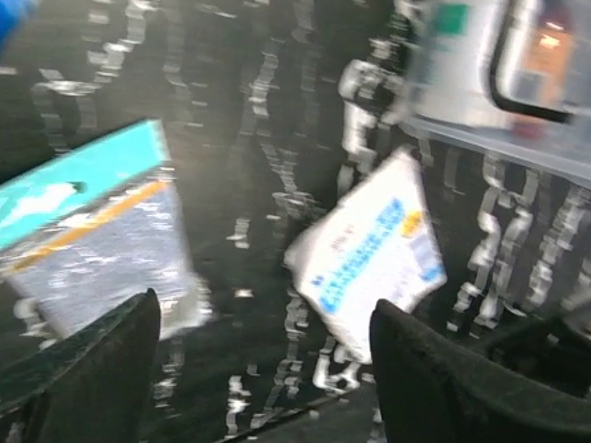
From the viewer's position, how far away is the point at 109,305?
0.21 metres

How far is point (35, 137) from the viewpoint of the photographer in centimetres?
18.4

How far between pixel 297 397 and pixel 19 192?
218mm

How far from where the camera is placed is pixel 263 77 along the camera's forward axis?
0.23 metres

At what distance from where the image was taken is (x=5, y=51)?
17.0cm

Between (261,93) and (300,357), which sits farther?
(300,357)

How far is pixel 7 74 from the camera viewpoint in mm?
172

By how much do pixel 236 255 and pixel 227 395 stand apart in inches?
3.46

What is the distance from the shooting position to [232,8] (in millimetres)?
214

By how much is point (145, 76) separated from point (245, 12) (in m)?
0.05

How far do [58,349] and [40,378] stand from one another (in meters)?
0.01

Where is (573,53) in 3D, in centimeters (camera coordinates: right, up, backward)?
(14.9, 9.0, -28.7)

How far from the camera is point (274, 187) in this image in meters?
0.26

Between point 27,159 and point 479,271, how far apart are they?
332mm

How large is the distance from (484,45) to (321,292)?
0.15 metres

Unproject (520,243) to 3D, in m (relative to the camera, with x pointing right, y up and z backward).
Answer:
(0.182, -0.018, -0.430)

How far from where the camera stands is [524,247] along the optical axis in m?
0.44

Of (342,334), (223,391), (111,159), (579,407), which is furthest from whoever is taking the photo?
(342,334)

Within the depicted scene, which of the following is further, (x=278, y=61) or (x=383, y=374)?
(x=278, y=61)

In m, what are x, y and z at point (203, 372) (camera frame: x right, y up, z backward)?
(-0.049, -0.080, -0.273)

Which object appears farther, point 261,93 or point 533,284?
point 533,284

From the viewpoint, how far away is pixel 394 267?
1.025ft

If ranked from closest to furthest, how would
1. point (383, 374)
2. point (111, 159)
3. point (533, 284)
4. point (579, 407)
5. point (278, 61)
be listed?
point (579, 407), point (383, 374), point (111, 159), point (278, 61), point (533, 284)
